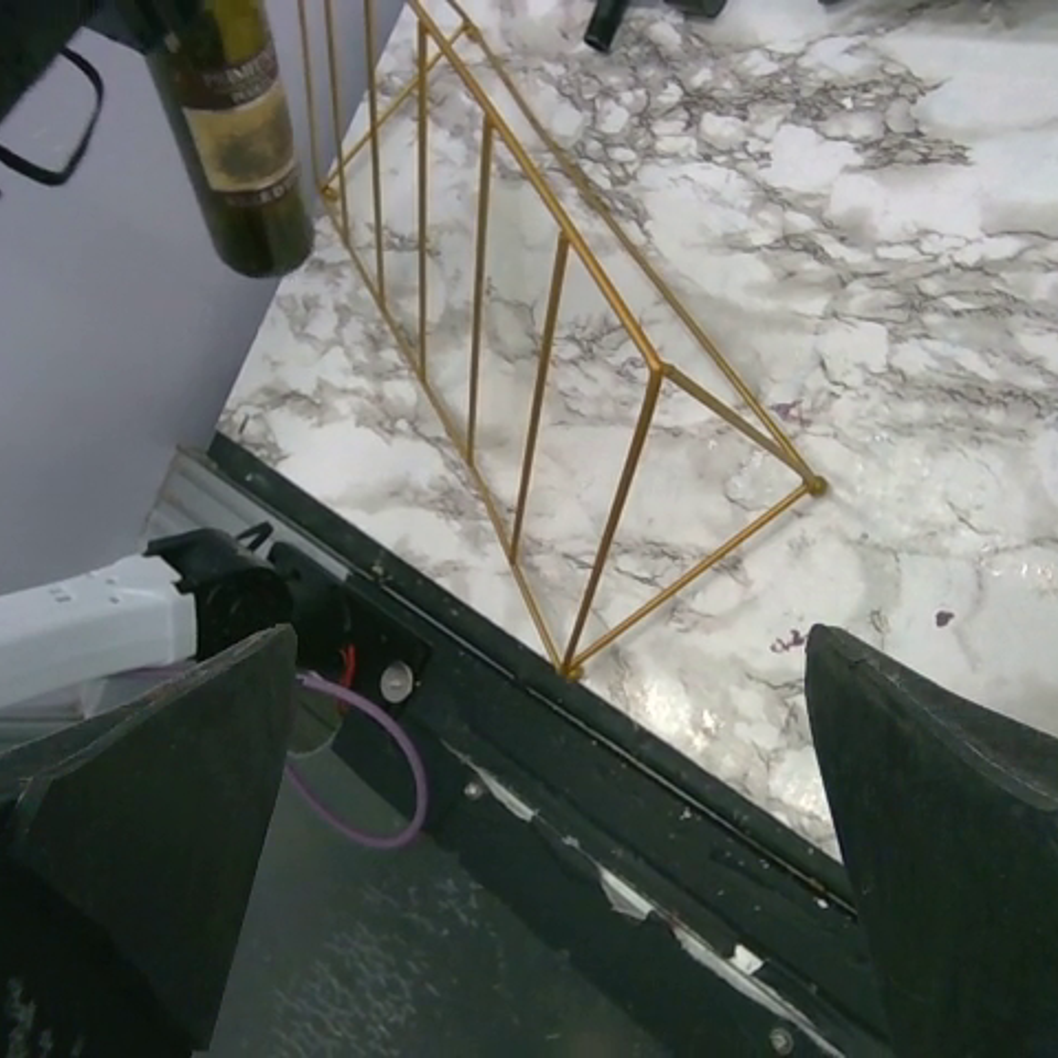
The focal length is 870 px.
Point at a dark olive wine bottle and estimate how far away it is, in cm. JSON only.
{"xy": [214, 65], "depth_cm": 46.5}
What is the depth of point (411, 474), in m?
0.668
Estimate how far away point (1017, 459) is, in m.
0.443
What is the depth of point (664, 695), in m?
0.524
